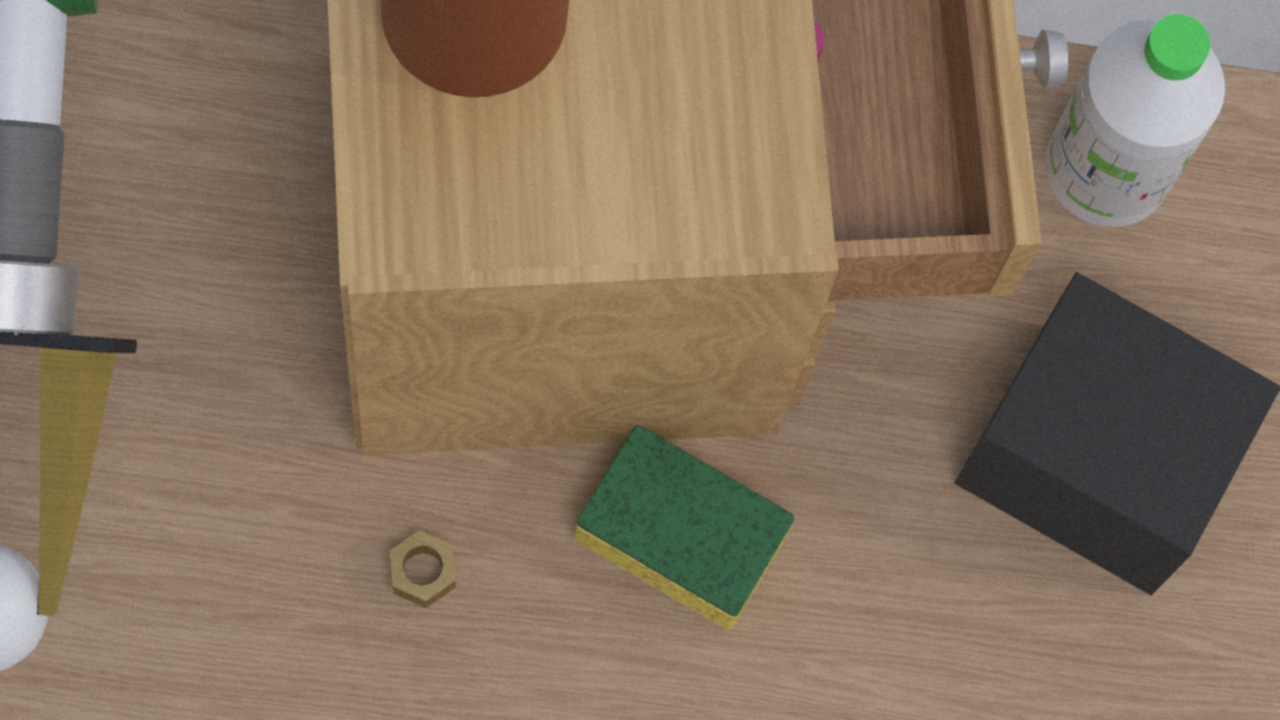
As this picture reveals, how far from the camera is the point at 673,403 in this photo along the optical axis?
1.55m

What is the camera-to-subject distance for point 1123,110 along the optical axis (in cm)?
154.5

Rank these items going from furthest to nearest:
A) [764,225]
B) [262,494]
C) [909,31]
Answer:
1. [262,494]
2. [909,31]
3. [764,225]

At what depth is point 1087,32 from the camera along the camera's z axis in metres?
2.48

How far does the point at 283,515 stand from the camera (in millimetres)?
1589

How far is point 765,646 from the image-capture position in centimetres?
158.4

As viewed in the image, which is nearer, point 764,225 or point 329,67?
point 764,225

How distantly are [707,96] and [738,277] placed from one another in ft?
0.28

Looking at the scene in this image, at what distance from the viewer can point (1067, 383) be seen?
1.54 meters

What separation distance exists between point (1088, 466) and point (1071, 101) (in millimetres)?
203

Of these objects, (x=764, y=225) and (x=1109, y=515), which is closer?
(x=764, y=225)

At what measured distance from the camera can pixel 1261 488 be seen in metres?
1.63

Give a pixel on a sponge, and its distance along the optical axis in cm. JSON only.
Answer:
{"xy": [683, 527], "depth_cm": 156.1}

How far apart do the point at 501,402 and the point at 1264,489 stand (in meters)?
0.41

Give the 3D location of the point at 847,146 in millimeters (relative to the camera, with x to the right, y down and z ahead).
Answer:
(99, -102, 1474)

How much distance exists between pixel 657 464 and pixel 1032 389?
0.632ft

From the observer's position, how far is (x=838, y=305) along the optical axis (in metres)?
1.64

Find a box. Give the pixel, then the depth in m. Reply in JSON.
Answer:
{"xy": [1118, 435], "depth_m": 1.534}

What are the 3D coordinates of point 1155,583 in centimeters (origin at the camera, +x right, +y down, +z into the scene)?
(26.4, 11.4, 158.3)
